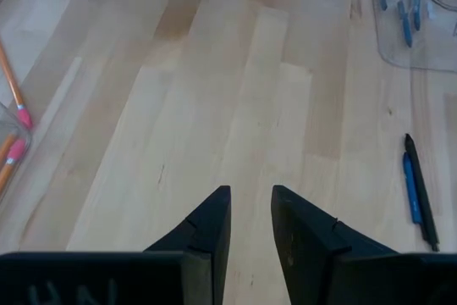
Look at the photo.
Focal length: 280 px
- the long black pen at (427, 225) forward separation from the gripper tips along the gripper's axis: 17.1cm
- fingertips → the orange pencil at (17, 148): 33.6cm
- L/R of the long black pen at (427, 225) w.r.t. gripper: right
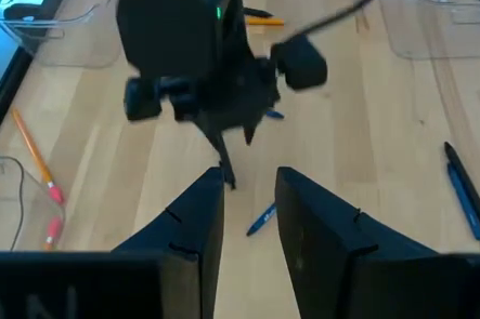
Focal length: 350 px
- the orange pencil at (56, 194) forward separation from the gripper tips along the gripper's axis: 29.4cm
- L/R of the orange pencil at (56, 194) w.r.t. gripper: left
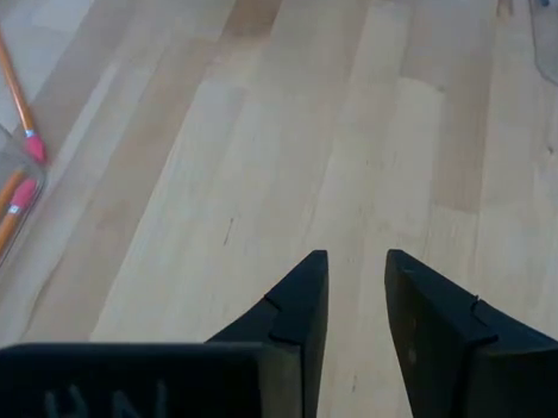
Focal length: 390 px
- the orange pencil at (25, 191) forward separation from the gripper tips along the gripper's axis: 21.0cm
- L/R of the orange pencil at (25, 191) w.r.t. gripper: left
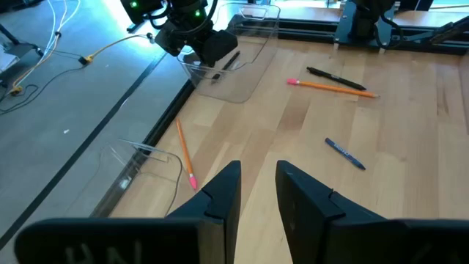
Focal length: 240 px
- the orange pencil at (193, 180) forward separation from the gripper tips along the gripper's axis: 30.3cm
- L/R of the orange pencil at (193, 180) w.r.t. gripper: left
